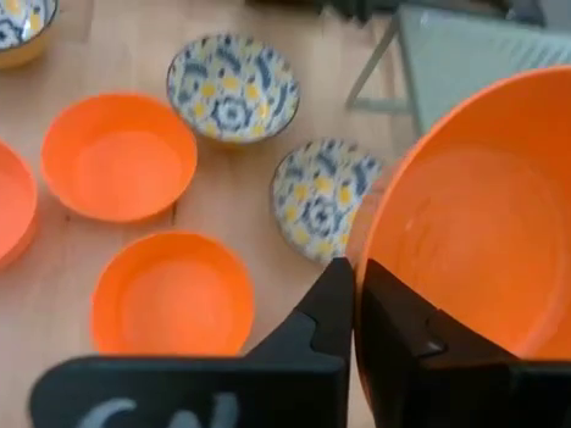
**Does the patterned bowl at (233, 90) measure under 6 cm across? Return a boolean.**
false

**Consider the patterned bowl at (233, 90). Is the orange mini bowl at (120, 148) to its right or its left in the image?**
left

